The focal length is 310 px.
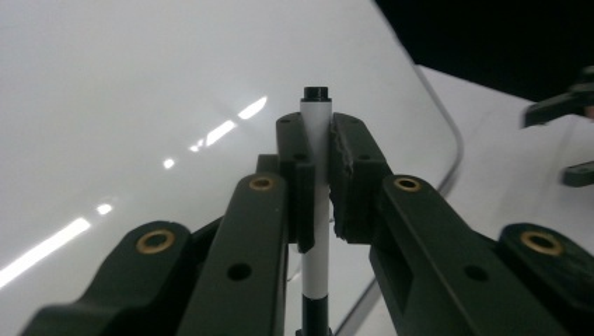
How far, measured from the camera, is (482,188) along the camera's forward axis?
33.9cm

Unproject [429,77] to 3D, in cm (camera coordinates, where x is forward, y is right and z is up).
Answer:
(49.7, 21.7, 14.9)

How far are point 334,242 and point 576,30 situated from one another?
570mm

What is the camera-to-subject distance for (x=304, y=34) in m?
0.261

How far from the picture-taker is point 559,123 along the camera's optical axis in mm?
413

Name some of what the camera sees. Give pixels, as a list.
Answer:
- marker [317, 168]

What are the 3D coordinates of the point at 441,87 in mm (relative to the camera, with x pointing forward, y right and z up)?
(477, 228, 127)

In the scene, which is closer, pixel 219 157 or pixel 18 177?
pixel 18 177

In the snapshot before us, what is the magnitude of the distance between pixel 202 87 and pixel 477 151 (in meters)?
0.338

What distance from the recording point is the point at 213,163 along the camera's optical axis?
0.198 meters

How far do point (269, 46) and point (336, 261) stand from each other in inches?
6.85

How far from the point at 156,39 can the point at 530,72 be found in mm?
605

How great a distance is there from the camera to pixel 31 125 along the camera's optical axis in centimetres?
15.7

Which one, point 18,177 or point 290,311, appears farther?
point 290,311

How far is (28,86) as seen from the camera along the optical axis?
16.0cm

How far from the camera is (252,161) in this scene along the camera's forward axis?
212 millimetres

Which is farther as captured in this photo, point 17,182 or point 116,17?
point 116,17

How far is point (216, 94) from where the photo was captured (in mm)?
210
